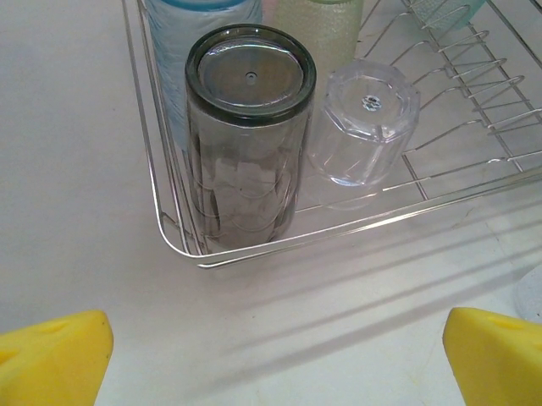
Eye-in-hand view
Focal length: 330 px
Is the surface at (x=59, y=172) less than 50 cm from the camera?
Yes
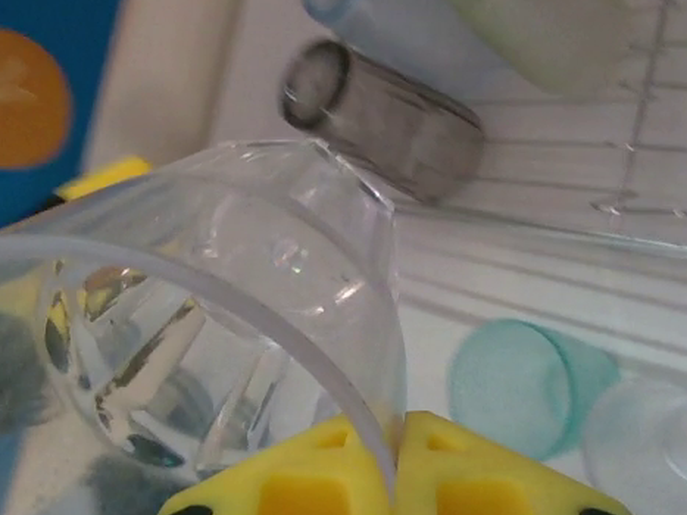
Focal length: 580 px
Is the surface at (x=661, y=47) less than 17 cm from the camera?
No
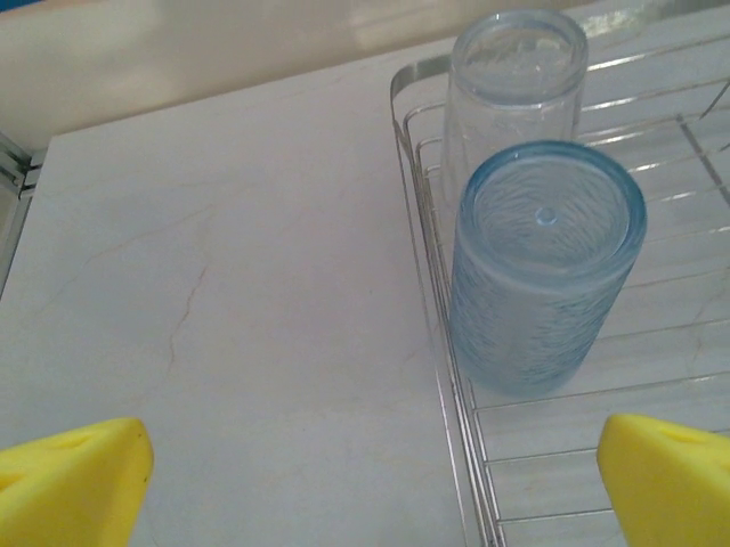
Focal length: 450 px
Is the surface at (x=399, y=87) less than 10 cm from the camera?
No
